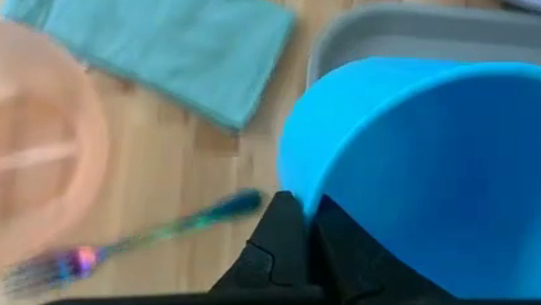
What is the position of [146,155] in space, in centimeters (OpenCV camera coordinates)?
(-10.0, 0.2, 33.6)

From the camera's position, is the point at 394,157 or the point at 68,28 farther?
the point at 68,28

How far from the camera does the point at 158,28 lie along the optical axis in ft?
1.136

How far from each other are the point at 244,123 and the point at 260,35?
0.255 ft

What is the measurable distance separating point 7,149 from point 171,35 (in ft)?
0.533

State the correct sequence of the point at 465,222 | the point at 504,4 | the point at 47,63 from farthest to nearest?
the point at 504,4 > the point at 47,63 > the point at 465,222

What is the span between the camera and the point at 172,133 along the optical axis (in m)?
0.338

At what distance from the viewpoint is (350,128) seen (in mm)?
91

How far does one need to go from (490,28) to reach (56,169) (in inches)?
14.73

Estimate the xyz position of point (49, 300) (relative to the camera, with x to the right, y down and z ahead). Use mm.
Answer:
(-170, 114, 319)

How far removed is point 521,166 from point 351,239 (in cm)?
8.3

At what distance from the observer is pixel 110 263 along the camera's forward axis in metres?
0.324

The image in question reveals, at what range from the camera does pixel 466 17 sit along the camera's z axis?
33.4 cm

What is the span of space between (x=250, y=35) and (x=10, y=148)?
21.6cm

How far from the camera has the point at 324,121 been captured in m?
0.113

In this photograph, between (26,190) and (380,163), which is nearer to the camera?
(380,163)

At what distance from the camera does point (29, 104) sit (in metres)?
0.340

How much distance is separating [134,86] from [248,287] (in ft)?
1.025

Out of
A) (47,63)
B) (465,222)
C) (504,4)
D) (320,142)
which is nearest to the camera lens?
(320,142)

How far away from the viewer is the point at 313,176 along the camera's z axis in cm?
9.6

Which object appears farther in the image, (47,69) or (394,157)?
(47,69)

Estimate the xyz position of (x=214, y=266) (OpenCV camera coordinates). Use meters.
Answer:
(-0.043, 0.088, 0.324)

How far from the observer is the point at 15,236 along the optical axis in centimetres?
32.4
